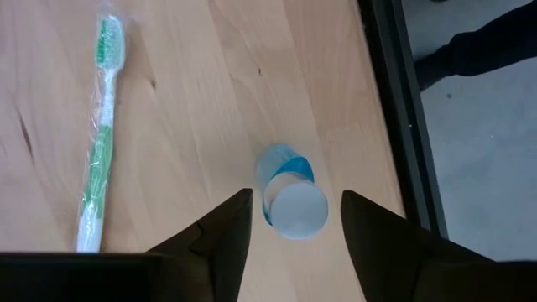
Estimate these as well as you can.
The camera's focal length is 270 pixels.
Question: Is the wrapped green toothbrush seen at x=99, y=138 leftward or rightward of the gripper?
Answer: Left, no doubt.

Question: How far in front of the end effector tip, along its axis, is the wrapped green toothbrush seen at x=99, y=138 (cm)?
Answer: The wrapped green toothbrush seen at x=99, y=138: 6.8 centimeters.

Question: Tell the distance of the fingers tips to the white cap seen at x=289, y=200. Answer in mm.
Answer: 10 millimeters.

